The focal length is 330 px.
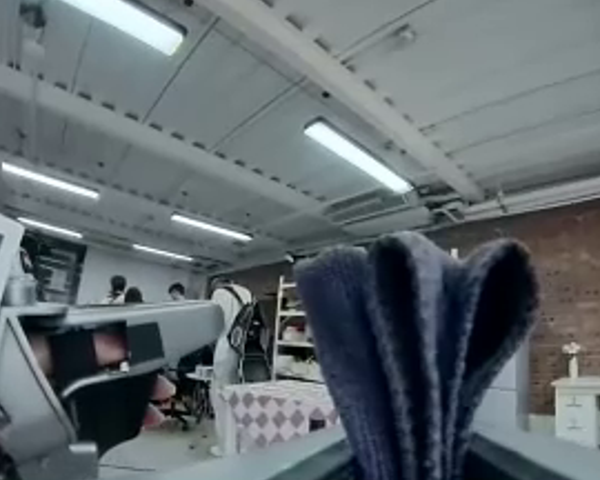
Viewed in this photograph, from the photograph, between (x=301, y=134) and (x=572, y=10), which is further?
(x=301, y=134)

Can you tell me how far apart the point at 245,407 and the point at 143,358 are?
1774 millimetres

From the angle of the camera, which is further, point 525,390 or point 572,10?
point 525,390

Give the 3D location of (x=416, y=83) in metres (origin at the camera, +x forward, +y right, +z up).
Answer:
(2.242, 0.795, 1.172)

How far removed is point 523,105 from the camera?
6.967 ft

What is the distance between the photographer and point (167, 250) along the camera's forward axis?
6.484 metres

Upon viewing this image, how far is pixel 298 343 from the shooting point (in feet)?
15.066

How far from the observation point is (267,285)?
6.548 metres

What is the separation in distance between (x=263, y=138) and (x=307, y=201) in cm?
132.2

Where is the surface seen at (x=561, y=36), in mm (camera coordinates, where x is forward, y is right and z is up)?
(1463, 1493, 1319)

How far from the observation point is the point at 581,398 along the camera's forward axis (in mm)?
1849

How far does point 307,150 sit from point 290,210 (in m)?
1.660

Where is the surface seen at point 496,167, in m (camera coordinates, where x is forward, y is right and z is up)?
(3.041, 2.000, 0.796)

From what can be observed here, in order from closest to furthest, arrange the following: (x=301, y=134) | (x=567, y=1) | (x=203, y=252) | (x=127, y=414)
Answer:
(x=127, y=414) → (x=567, y=1) → (x=301, y=134) → (x=203, y=252)

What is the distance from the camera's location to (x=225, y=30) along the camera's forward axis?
2.111 meters

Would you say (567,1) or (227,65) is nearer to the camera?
(567,1)

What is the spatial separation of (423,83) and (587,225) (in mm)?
2212

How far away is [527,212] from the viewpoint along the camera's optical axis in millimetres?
3063

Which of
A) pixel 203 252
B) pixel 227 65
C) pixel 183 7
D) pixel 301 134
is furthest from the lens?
pixel 203 252

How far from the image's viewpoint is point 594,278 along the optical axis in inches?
92.52

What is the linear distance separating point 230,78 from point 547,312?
11.768ft

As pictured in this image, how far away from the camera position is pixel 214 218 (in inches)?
228.33

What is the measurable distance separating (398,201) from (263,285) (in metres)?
3.698
